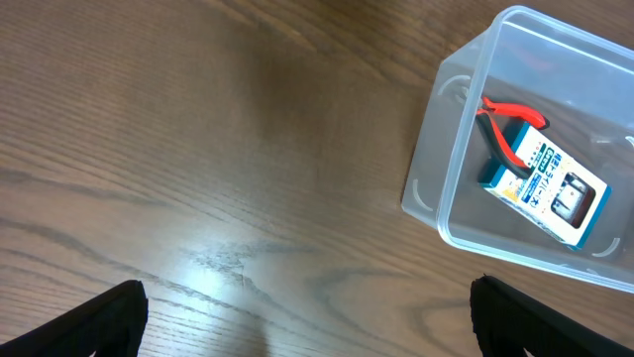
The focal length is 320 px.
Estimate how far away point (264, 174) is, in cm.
30.3
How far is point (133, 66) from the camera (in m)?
0.277
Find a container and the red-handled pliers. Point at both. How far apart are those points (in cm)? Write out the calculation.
Container: at (536, 63), depth ≈ 29.8 cm
Red-handled pliers: at (516, 110), depth ≈ 33.7 cm
Gap in the image plane ≈ 3.6 cm
Depth gap = 33.7 - 29.8 = 3.9 cm
Total distance = √(gap in the image plane² + depth gap²) = √(3.6² + 3.9²) = 5.3 cm
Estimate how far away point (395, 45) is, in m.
0.319
